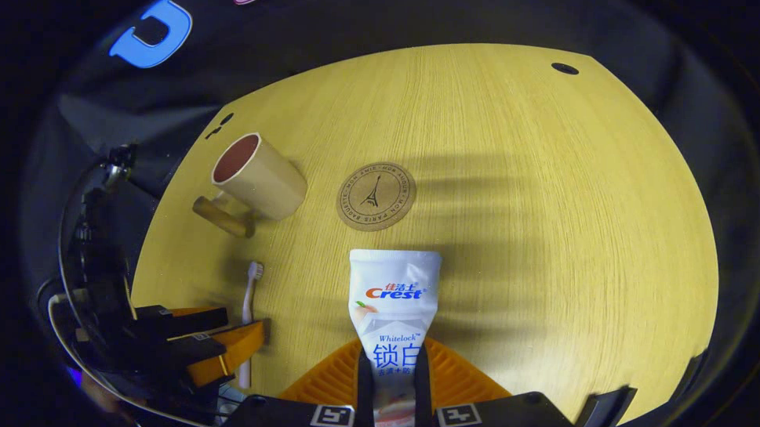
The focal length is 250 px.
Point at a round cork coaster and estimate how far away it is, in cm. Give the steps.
Location: (376, 195)
Opposite edges: (339, 214), (412, 178)
Size in pixels = √((412 − 339)² + (214 − 178)²) = 81 px
True size ≈ 9.3 cm
Distance from the camera = focal length × true size / size in pixels = 250 × 9.3 / 81 = 28.7 cm
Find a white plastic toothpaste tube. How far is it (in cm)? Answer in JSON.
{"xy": [394, 275], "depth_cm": 13.4}
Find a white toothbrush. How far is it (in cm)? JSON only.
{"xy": [254, 273], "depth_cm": 27.9}
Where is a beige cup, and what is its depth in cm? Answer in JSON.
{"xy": [254, 173], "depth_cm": 23.4}
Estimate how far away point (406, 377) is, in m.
0.109
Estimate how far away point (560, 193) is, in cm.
20.8
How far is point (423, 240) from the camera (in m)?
0.238
